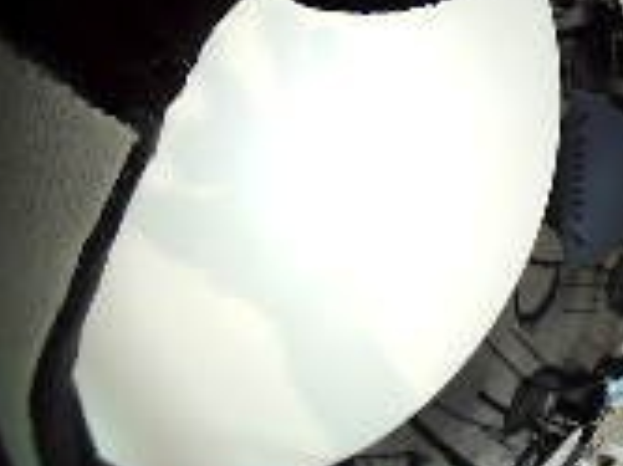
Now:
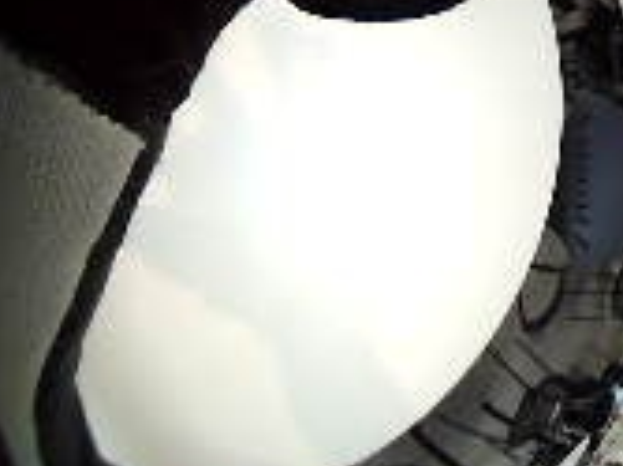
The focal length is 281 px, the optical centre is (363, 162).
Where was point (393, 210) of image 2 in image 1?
[396, 206]
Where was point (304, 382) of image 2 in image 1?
[312, 373]
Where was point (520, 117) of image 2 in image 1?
[518, 114]
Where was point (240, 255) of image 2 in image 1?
[250, 253]
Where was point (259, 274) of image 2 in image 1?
[268, 270]
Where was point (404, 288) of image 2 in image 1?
[407, 281]
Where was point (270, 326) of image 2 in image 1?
[279, 320]
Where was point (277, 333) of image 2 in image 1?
[287, 327]
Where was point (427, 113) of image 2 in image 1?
[428, 111]
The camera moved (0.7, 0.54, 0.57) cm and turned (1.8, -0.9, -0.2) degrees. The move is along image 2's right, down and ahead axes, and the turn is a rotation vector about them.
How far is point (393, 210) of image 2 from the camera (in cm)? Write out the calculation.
Match in image 1: (396, 206)
Lens distortion: small
Corrected for the turn = (396, 206) rotated by (-1.8, 0.9, 0.2) degrees = (401, 215)
Parallax in x = 401 − 393 = 8 px, too small to triangulate
Depth ≈ 22.9 cm
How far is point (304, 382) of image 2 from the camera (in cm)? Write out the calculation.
Match in image 1: (312, 373)
Lens distortion: too large to triangulate
Depth ≈ 18.0 cm
